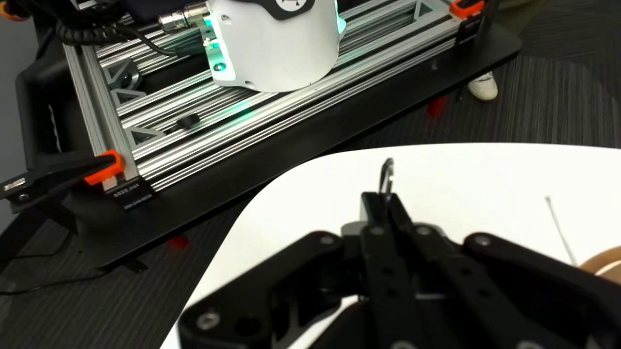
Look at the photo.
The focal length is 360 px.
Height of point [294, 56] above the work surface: 7.4 cm.
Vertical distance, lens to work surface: 33.1 cm.
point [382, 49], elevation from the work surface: 3.5 cm.
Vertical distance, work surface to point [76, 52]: 3.4 cm.
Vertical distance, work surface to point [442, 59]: 0.0 cm.
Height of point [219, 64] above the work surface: 4.7 cm.
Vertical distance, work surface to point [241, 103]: 3.6 cm.
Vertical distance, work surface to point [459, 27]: 3.2 cm.
